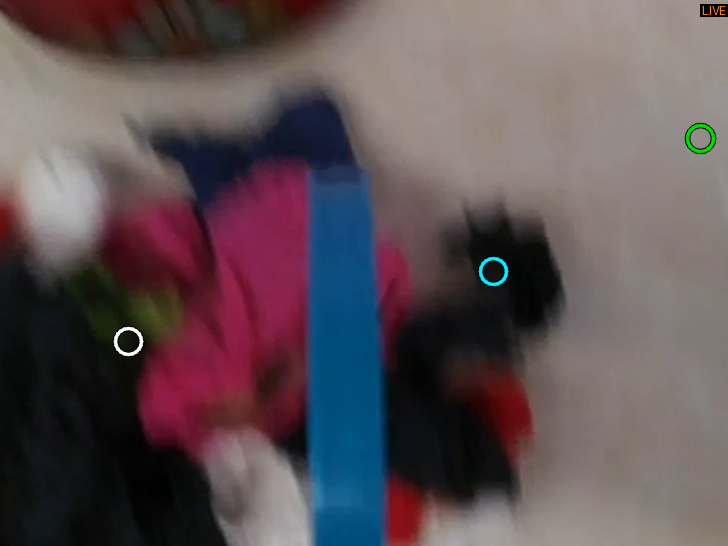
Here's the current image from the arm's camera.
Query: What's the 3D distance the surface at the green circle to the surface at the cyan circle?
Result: The surface at the cyan circle lies at a distance from the surface at the green circle of about 10.7 centimetres.
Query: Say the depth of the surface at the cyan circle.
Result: The estimated depth of the surface at the cyan circle from the camera is 32.6 centimetres.
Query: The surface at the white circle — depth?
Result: The camera depth at the surface at the white circle is 29.5 centimetres.
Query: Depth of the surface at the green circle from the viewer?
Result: The surface at the green circle appears at a camera distance of 37.2 centimetres.
